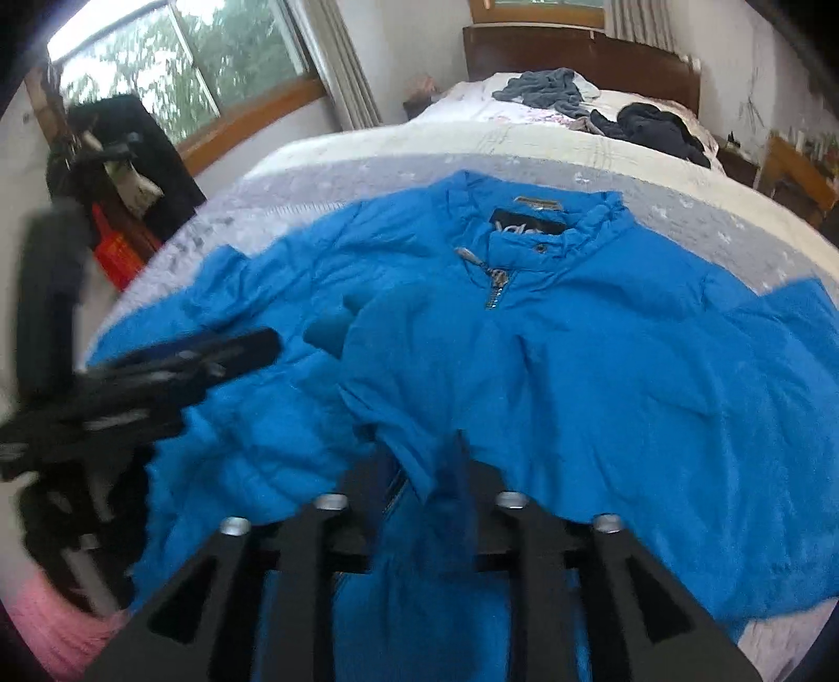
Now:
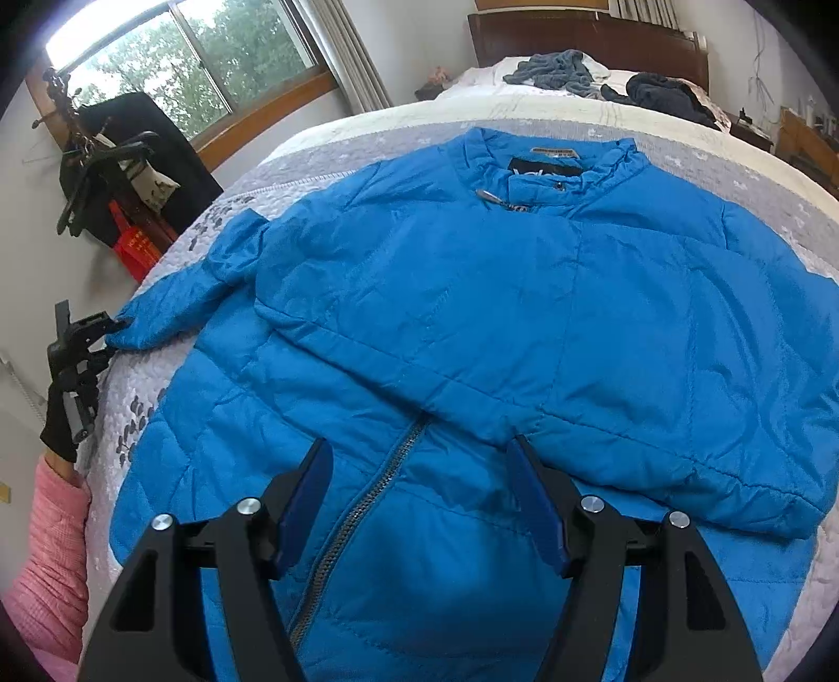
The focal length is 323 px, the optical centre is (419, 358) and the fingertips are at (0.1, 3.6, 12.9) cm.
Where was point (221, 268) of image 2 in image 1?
[201, 314]
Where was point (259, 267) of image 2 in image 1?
[238, 315]
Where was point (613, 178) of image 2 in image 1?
[595, 240]
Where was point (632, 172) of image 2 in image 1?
[616, 233]
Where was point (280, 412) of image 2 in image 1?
[267, 476]
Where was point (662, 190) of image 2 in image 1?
[645, 254]
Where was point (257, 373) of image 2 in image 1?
[241, 434]
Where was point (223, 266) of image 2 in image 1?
[202, 311]
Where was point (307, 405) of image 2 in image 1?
[291, 471]
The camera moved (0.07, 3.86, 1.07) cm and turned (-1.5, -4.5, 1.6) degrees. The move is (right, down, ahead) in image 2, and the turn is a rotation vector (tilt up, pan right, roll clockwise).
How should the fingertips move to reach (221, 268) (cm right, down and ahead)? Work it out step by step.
Same point in image 1: (201, 314)
Lens distortion: too large to triangulate
Estimated depth ~ 24.4 cm
Right of the camera ~ -17.8 cm
Down from the camera ~ -8.1 cm
From the fingertips = (right, down, depth) - fingertips = (-17.8, -8.1, 24.4) - (0.1, 3.6, 12.9) = (-17.9, -11.7, 11.5) cm
Between the fingers? no
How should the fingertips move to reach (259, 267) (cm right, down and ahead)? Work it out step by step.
Same point in image 1: (238, 315)
Lens distortion: too large to triangulate
Estimated depth ~ 23.5 cm
Right of the camera ~ -13.1 cm
Down from the camera ~ -7.4 cm
From the fingertips = (right, down, depth) - fingertips = (-13.1, -7.4, 23.5) - (0.1, 3.6, 12.9) = (-13.2, -11.0, 10.6) cm
Between the fingers? no
